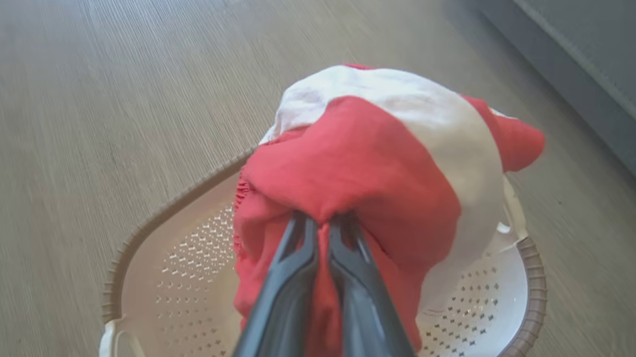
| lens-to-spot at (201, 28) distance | 55.7 cm. |
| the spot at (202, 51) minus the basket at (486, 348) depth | 28.5 cm. |
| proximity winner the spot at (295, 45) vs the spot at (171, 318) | The spot at (171, 318). |
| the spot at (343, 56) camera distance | 51.9 cm. |
